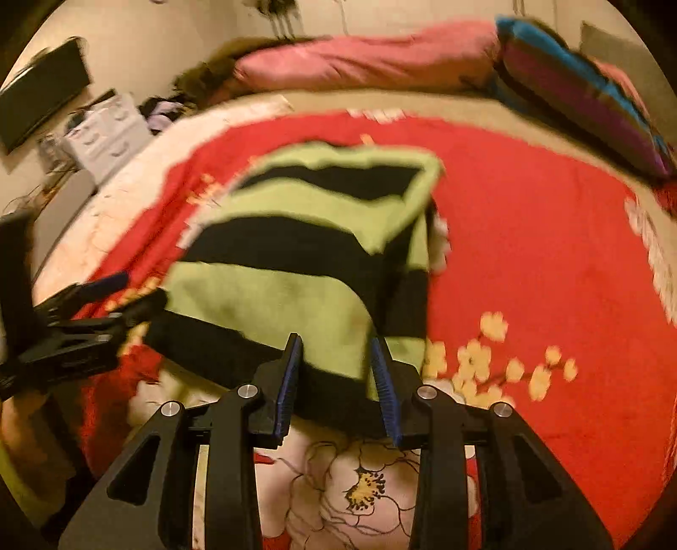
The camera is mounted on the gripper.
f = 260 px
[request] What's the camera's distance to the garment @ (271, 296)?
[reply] Approx. 141 millimetres.
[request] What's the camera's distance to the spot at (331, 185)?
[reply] Approx. 185 millimetres.
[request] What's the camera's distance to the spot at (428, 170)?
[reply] Approx. 171 millimetres.
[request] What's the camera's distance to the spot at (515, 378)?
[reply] Approx. 137 millimetres.
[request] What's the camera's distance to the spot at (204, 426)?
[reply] Approx. 63 millimetres.
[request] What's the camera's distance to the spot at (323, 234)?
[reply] Approx. 155 millimetres.
